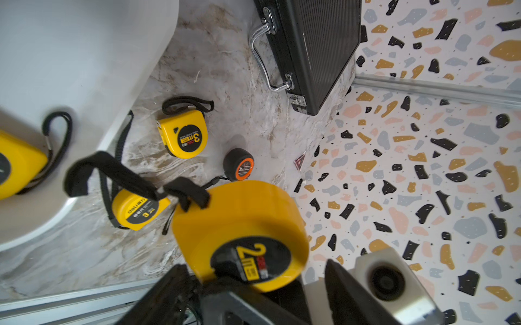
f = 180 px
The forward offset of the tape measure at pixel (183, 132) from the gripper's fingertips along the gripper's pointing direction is 17 cm.
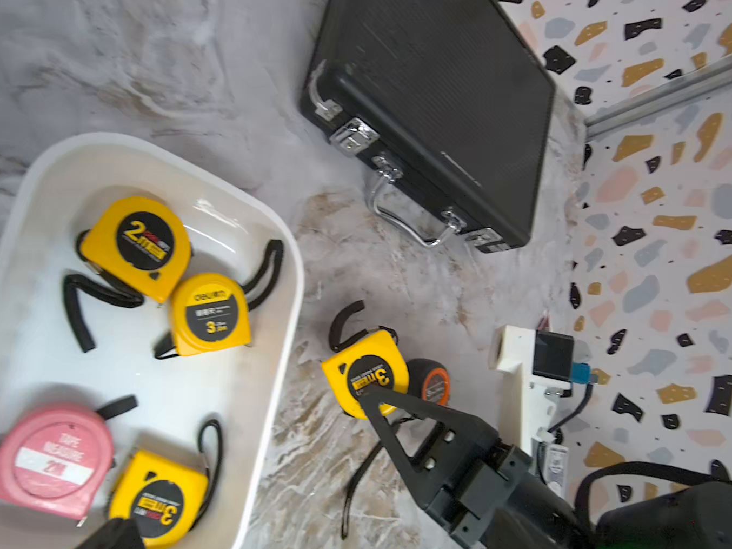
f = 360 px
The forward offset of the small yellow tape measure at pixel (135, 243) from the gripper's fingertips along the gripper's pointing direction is 17 cm.
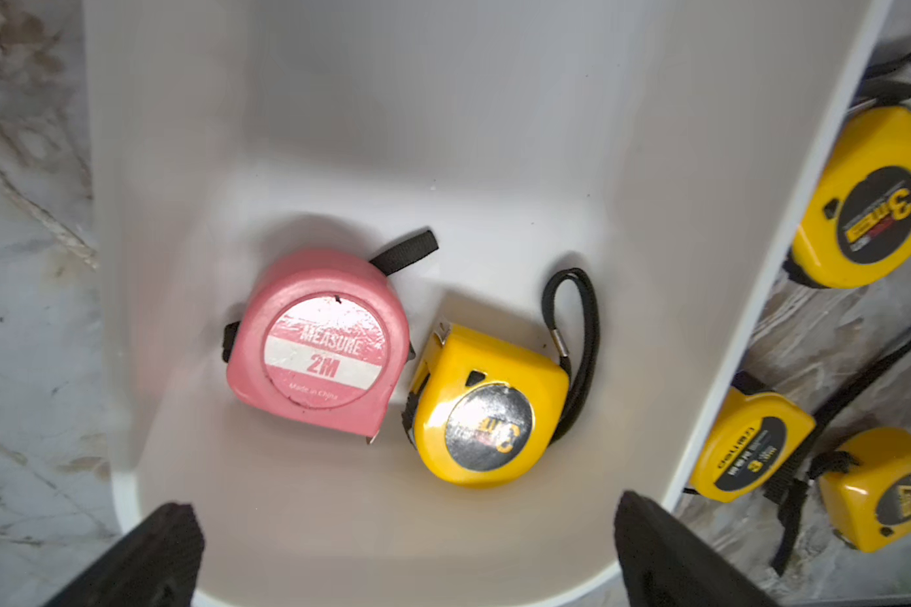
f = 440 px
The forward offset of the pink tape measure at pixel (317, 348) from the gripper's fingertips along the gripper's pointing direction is 6 cm.
